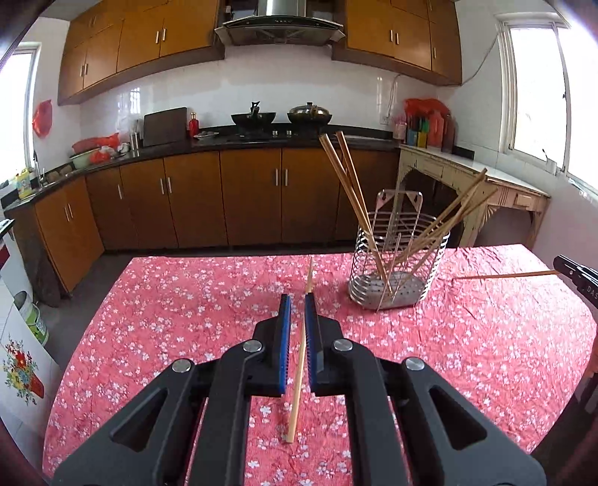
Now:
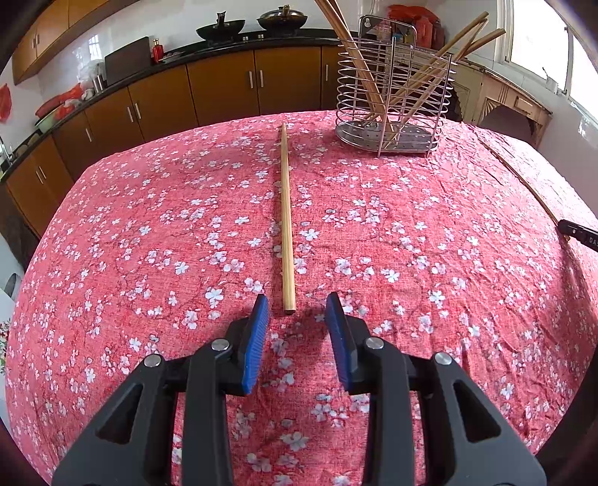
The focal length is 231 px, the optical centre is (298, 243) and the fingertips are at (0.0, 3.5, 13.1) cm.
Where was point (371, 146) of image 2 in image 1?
[373, 303]
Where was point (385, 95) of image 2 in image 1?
[390, 260]
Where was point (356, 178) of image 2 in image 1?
[357, 335]
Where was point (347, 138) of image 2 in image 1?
[356, 295]
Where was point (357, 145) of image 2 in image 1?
[362, 303]
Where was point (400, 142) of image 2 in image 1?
[396, 297]
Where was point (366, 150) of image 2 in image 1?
[368, 307]
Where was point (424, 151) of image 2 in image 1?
[413, 302]
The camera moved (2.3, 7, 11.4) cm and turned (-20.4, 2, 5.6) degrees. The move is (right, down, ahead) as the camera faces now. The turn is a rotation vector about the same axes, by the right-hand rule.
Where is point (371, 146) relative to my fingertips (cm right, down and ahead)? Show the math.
In image 1: (373, 303)
Lens distortion: too large to triangulate
Estimated depth ≈ 23.7 cm
Right of the camera ≈ 8.3 cm
Down from the camera ≈ -11.0 cm
From the fingertips = (right, down, depth) - fingertips = (8.3, -11.0, 23.7) - (0.0, 3.5, 13.1) = (8.3, -14.5, 10.6) cm
Would the fingertips close on that exact spot? no
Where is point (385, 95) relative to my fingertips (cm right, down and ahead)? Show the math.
In image 1: (390, 260)
Lens distortion: too large to triangulate
Estimated depth ≈ 18.0 cm
Right of the camera ≈ 8.5 cm
Down from the camera ≈ -14.3 cm
From the fingertips = (right, down, depth) - fingertips = (8.5, -14.3, 18.0) - (0.0, 3.5, 13.1) = (8.5, -17.8, 4.9) cm
Would the fingertips close on that exact spot? no
